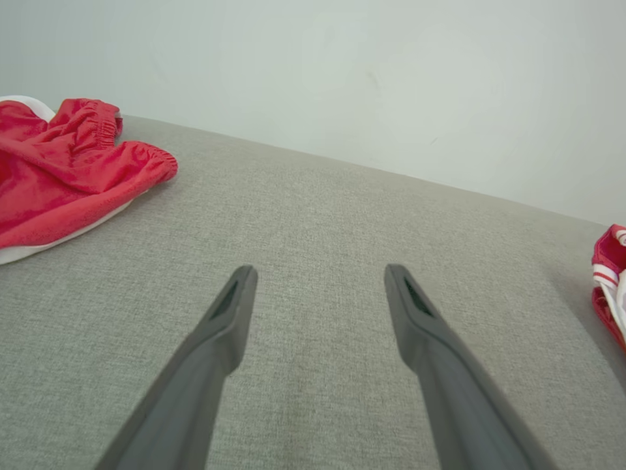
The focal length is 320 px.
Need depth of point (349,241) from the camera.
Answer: About 27.2 cm.
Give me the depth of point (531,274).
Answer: About 29.8 cm.
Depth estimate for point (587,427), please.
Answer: About 19.4 cm.
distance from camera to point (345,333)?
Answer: About 20.1 cm.
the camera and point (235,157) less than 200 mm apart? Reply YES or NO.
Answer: NO.
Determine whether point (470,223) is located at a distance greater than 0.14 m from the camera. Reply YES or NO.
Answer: YES.
